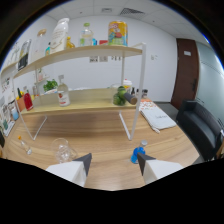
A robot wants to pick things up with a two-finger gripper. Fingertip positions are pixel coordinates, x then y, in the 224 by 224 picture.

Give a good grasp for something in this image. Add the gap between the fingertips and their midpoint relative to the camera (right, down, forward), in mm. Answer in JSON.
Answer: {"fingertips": [[134, 153], [147, 144]], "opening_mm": 58, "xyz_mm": [86, 105, 230]}

